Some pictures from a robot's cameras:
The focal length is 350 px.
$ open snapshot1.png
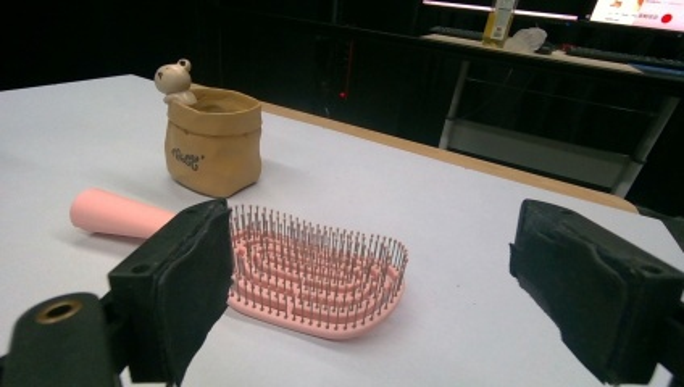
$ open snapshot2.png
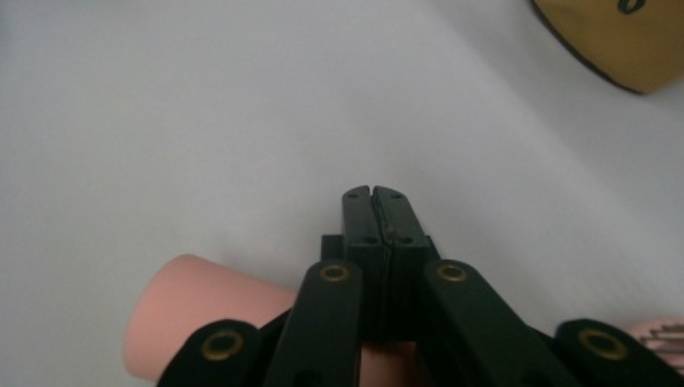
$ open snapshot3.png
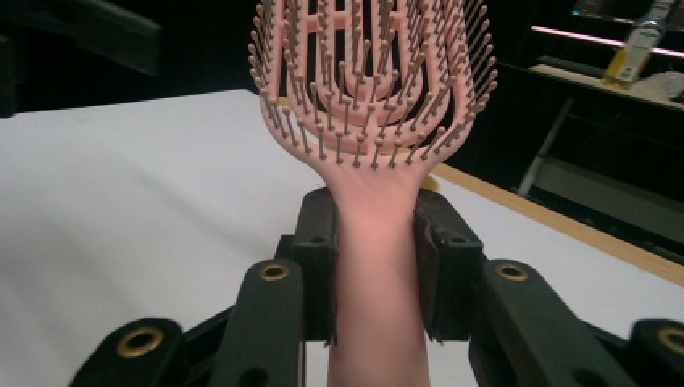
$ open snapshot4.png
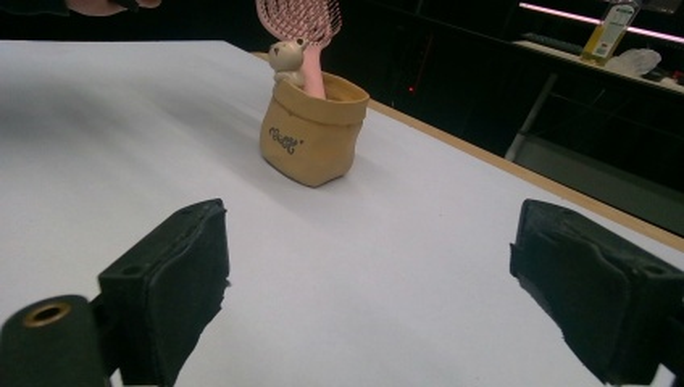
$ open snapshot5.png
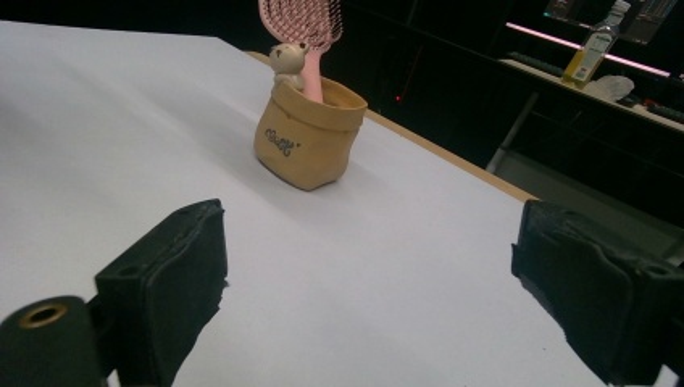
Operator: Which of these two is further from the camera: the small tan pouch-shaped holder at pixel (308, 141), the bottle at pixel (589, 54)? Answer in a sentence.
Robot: Of the small tan pouch-shaped holder at pixel (308, 141) and the bottle at pixel (589, 54), the one with the larger depth is the bottle.
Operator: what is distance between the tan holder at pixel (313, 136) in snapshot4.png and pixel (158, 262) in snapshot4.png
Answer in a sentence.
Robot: A string stretched from the tan holder at pixel (313, 136) in snapshot4.png to pixel (158, 262) in snapshot4.png would measure 21.5 cm.
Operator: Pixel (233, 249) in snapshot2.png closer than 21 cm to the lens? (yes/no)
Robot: Yes.
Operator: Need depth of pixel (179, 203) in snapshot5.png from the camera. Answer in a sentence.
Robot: Pixel (179, 203) in snapshot5.png lies at roughly 23.8 cm from the camera.
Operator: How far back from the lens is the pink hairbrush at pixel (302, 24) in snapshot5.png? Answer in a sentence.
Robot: The z-distance from the camera to the pink hairbrush at pixel (302, 24) in snapshot5.png is 30.3 cm.
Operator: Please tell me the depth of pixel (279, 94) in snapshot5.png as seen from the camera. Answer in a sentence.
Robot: The camera sees pixel (279, 94) in snapshot5.png at a depth of 27.2 cm.
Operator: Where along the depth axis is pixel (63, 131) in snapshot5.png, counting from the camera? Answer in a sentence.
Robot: Relative to the camera, pixel (63, 131) in snapshot5.png sits at a depth of 26.6 cm.
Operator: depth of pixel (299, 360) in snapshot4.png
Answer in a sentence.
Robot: Relative to the camera, pixel (299, 360) in snapshot4.png sits at a depth of 16.8 cm.
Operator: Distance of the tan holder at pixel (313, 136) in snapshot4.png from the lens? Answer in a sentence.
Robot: Along the camera's viewing axis, the tan holder at pixel (313, 136) in snapshot4.png is 27.1 cm out.
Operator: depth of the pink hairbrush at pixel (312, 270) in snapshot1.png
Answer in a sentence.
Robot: The pink hairbrush at pixel (312, 270) in snapshot1.png has a depth from the camera of 21.2 cm.
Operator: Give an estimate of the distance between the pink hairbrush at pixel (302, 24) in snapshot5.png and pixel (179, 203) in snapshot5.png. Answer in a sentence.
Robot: A string stretched from the pink hairbrush at pixel (302, 24) in snapshot5.png to pixel (179, 203) in snapshot5.png would measure 18.3 cm.
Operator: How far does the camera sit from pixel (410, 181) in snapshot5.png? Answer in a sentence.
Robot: The distance from the camera to pixel (410, 181) in snapshot5.png is 37.2 cm.
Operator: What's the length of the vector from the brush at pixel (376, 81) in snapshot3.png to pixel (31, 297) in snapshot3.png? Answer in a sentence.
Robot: The actual distance between the brush at pixel (376, 81) in snapshot3.png and pixel (31, 297) in snapshot3.png is close to 23.5 cm.
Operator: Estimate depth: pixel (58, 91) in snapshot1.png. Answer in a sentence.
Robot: From where the picture was taken, pixel (58, 91) in snapshot1.png is about 50.3 cm away.
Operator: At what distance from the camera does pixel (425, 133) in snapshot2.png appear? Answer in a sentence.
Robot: The camera sees pixel (425, 133) in snapshot2.png at a depth of 12.9 cm.
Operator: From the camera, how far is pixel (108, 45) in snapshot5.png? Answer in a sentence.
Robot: Seen from the camera, pixel (108, 45) in snapshot5.png lies at a depth of 44.3 cm.
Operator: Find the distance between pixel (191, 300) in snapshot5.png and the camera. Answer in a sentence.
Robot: From the lens, pixel (191, 300) in snapshot5.png is about 7.2 cm away.
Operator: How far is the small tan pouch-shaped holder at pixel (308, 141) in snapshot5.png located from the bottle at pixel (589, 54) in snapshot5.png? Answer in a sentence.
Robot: The distance of the small tan pouch-shaped holder at pixel (308, 141) in snapshot5.png from the bottle at pixel (589, 54) in snapshot5.png is about 119.0 cm.
